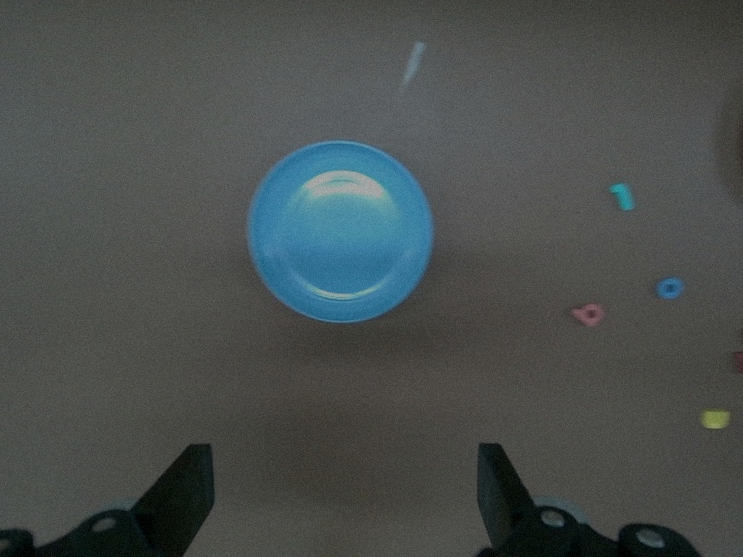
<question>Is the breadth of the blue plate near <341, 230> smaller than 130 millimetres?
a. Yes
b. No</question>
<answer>b</answer>
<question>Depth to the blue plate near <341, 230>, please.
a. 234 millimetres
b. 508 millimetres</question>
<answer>b</answer>
